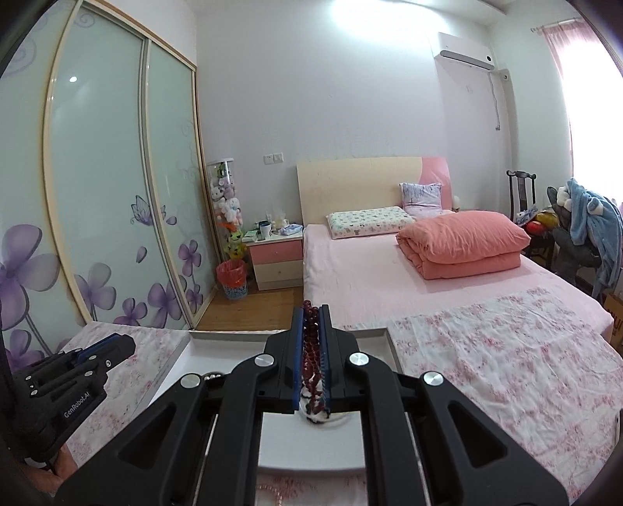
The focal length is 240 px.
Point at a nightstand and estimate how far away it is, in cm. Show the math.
Location: (275, 257)
Endpoints: (273, 234), (279, 288)
Span in the image = sqrt((279 - 273)^2 + (288 - 234)^2) = 54 px
Physical span ≈ 47.2 cm
Distance = focal length * physical span / span in the image = 240 * 47.2 / 54 = 209.8 cm
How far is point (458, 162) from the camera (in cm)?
206.5
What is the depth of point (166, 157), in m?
1.439
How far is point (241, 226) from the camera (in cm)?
214.4
